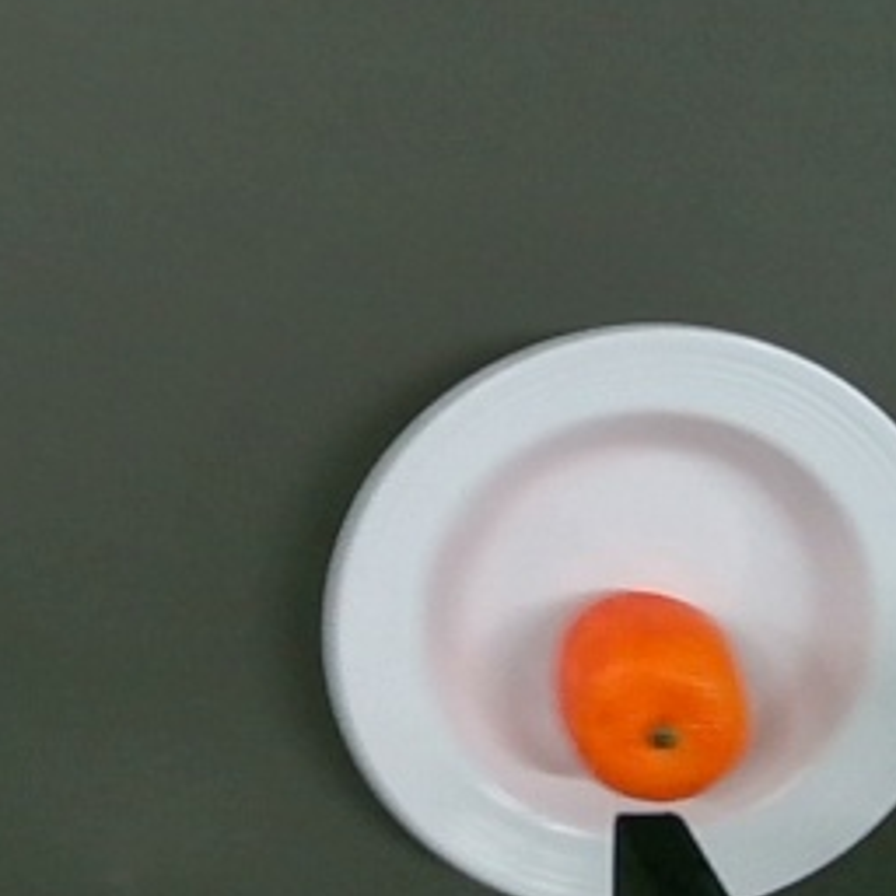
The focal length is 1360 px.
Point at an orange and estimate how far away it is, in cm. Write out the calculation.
Location: (652, 691)
Edges: (558, 696), (743, 696)
Size in pixels = 743 − 558 = 185 px
True size ≈ 6.2 cm
Depth = focal length × true size / size in pixels = 1360 × 6.2 / 185 = 45.6 cm
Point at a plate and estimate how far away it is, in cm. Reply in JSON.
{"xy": [691, 463], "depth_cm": 47.9}
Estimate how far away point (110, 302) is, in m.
0.488
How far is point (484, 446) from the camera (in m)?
0.464
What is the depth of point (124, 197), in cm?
48.0
